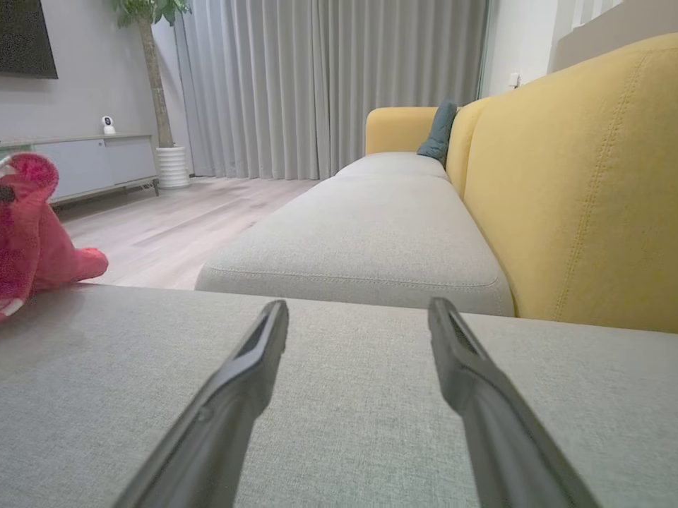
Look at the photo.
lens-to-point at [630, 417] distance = 21.5 centimeters
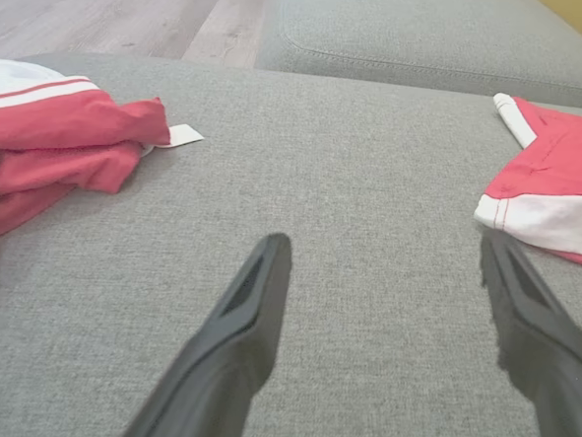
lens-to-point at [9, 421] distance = 18.9 centimeters
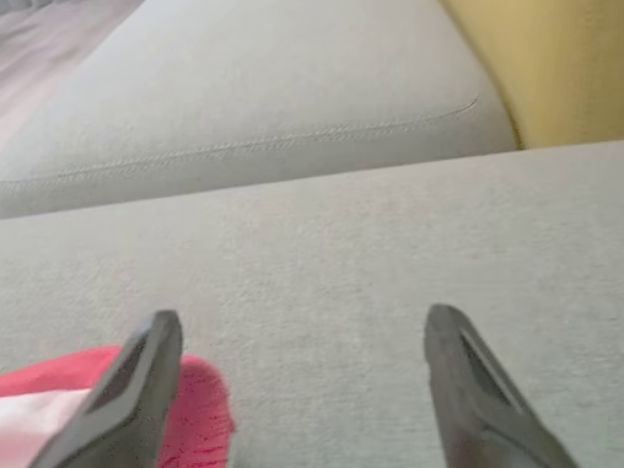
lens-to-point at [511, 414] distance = 8.1 centimeters
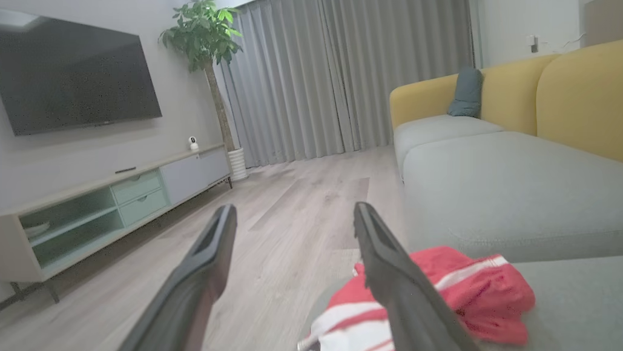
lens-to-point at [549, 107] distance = 134.4 centimeters
